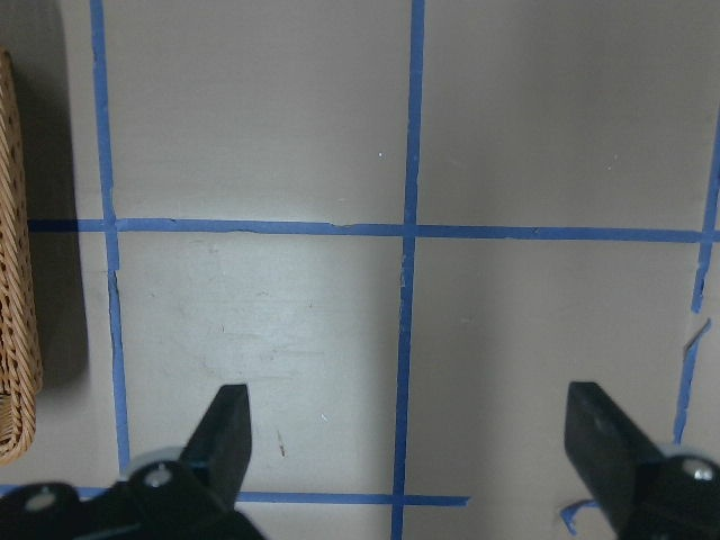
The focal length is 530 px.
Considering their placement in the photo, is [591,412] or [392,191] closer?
[591,412]

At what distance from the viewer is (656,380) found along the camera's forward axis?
43.9cm

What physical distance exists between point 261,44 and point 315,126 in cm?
7.1

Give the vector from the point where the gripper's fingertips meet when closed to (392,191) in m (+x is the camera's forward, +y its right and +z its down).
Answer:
(0.252, 0.006, -0.098)

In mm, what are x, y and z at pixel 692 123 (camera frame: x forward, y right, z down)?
(402, 248, -111)

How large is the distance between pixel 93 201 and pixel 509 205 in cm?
32.5

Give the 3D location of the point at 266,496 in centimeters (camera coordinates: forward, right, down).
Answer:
(45.7, -9.0, 19.9)

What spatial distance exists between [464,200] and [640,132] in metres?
0.14

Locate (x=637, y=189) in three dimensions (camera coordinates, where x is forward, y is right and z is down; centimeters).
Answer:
(41.1, 21.0, -6.2)

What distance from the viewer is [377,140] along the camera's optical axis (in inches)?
15.92

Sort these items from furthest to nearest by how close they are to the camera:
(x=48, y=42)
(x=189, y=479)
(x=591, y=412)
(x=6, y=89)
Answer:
(x=48, y=42), (x=6, y=89), (x=591, y=412), (x=189, y=479)

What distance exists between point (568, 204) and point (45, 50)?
1.361ft

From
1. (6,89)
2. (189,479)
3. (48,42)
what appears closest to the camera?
(189,479)

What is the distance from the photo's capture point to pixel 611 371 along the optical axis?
1.436ft

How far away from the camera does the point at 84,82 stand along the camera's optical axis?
1.299 ft

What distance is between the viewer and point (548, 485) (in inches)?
17.95

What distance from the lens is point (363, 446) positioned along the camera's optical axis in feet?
1.47

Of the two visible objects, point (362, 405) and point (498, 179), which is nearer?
point (498, 179)

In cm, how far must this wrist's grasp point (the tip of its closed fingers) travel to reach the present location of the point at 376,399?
29.2

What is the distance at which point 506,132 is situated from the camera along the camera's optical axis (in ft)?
1.32

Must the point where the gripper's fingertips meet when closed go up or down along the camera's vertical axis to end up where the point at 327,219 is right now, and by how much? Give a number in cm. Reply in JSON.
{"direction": "up", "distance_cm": 7.7}

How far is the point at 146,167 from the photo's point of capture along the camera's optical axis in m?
0.41

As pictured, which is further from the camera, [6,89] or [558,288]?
[558,288]

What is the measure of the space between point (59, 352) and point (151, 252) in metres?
0.12

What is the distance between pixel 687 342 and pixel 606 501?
378 mm

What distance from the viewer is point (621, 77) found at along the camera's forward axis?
39.6 cm

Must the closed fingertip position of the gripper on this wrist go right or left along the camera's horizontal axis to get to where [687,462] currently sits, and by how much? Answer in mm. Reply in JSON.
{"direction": "right", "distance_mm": 50}
